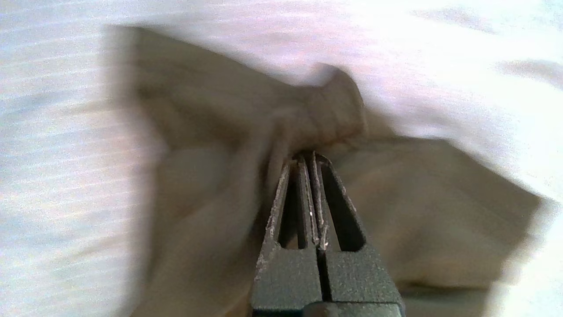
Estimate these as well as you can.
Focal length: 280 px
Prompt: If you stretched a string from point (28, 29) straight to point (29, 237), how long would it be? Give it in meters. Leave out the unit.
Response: 0.123

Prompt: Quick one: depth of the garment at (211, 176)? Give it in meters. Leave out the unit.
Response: 0.163

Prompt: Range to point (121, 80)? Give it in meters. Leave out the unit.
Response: 0.157

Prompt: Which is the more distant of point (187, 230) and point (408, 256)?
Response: point (408, 256)

